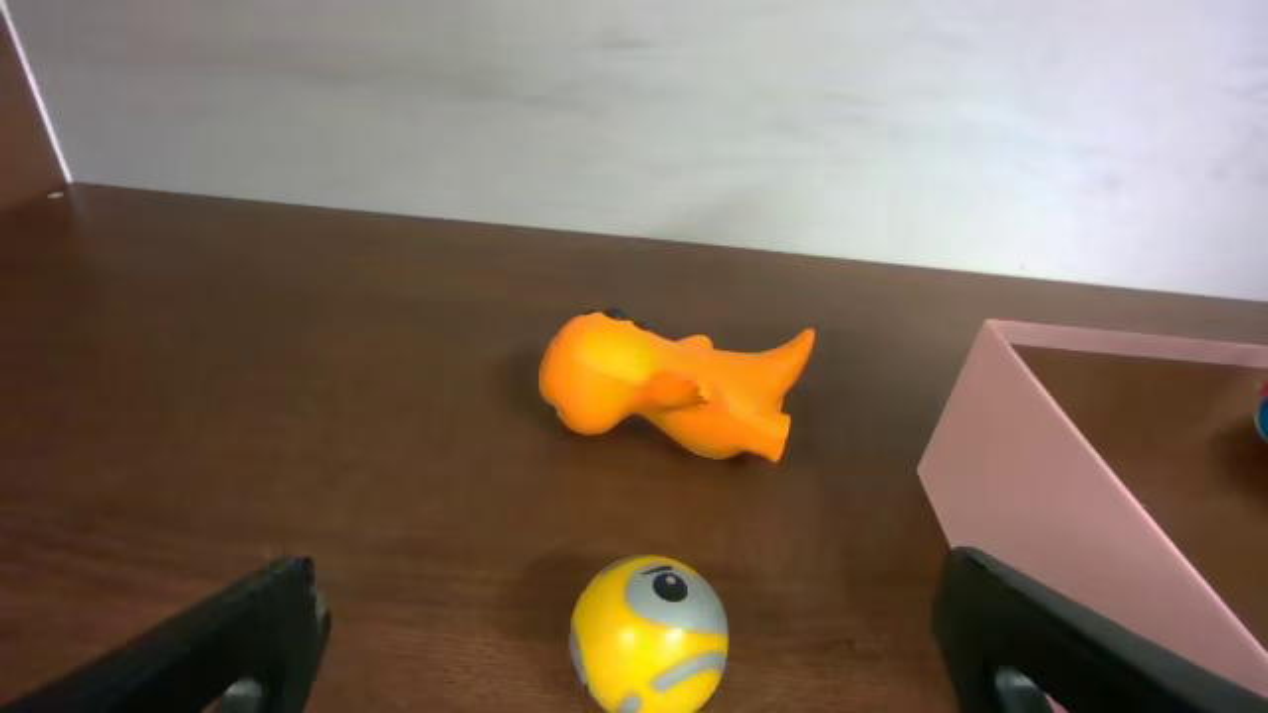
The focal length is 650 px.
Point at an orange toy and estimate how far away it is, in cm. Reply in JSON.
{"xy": [706, 393], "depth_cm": 32.1}
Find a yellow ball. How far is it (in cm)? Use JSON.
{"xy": [648, 616], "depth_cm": 22.0}
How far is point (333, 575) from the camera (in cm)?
27.7
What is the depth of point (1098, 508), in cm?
23.1
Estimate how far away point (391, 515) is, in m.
0.31
